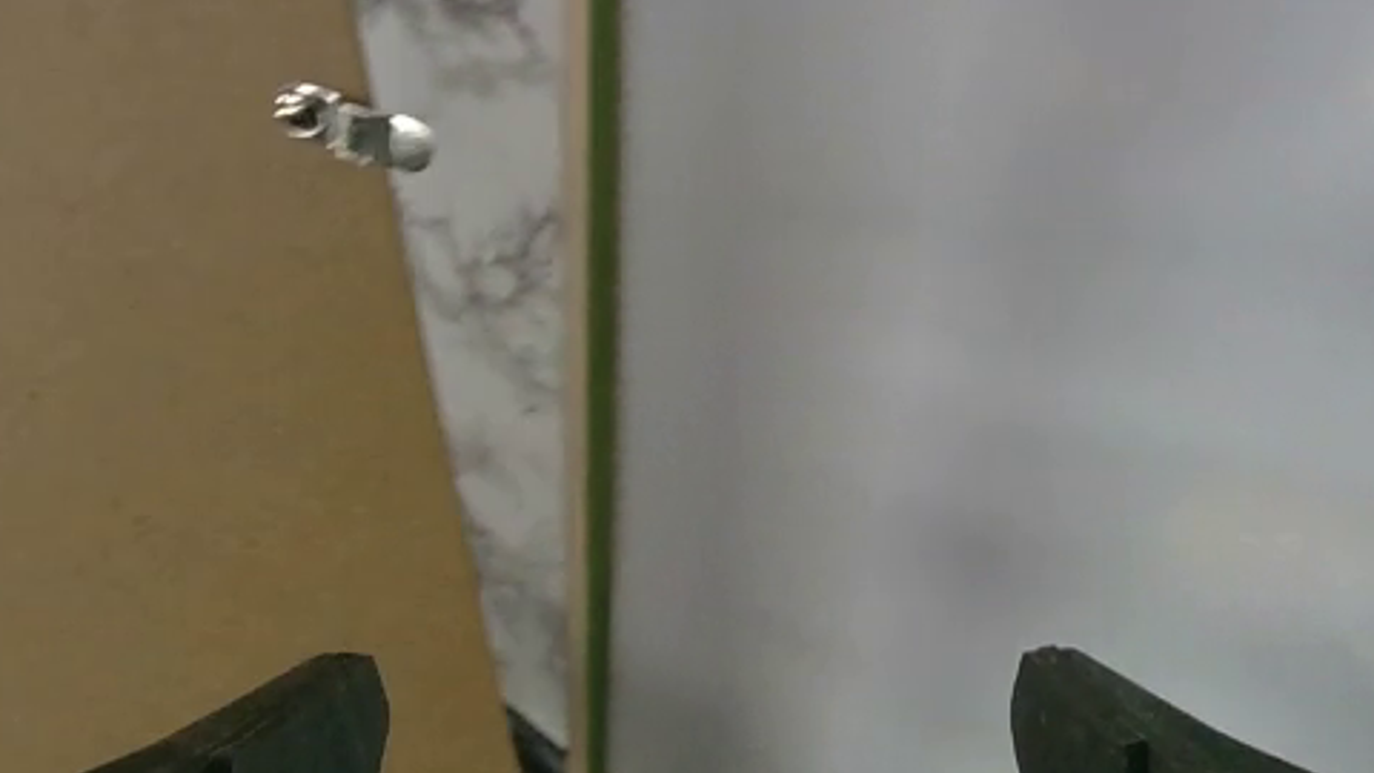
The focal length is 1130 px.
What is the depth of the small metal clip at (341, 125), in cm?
15.3
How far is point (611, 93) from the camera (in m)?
0.377
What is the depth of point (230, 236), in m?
0.173
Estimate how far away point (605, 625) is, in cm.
43.8
